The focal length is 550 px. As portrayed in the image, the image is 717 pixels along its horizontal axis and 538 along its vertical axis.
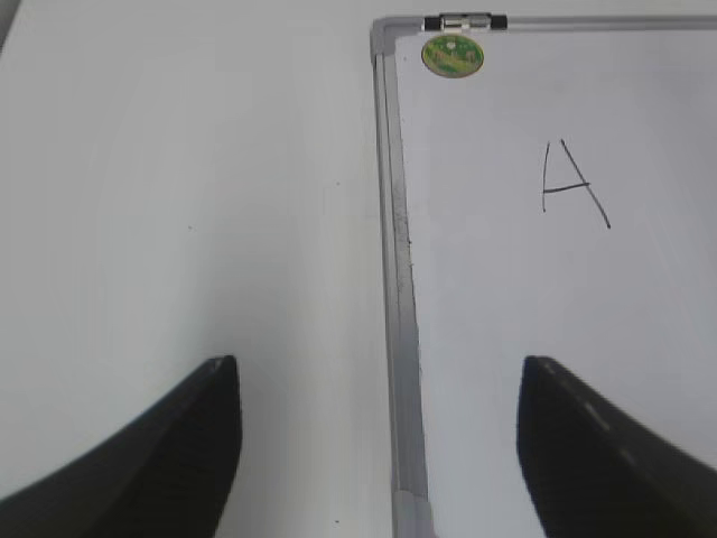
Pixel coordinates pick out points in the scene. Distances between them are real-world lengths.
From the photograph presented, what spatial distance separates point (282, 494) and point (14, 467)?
163 millimetres

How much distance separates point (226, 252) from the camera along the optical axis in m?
0.41

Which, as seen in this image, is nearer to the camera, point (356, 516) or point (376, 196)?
point (356, 516)

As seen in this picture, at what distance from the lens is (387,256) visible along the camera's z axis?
15.79 inches

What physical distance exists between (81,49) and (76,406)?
0.33m

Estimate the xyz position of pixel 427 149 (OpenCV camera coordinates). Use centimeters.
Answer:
(5.6, -8.2, 44.5)

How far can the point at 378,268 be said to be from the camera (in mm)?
400

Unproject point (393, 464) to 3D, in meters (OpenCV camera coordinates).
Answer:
(0.021, 0.130, 0.338)

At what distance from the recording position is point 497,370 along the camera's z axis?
362 mm

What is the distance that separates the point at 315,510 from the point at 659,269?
28.5 cm

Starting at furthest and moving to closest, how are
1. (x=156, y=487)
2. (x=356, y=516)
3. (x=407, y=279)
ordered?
(x=407, y=279) → (x=356, y=516) → (x=156, y=487)

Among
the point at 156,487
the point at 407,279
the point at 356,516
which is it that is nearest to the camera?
the point at 156,487

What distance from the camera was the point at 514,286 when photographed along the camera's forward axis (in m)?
0.39

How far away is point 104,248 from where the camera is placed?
405mm

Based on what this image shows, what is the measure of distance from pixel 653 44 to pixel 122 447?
55.8cm

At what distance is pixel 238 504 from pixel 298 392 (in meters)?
0.07

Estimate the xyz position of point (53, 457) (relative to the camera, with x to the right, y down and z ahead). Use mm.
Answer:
(-185, 126, 338)

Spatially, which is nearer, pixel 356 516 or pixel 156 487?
pixel 156 487

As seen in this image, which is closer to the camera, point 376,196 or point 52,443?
point 52,443

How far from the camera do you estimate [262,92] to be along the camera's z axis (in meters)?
0.48

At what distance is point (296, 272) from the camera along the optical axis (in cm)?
39.8

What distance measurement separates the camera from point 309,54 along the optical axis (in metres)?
0.50

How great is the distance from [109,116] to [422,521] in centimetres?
39.2
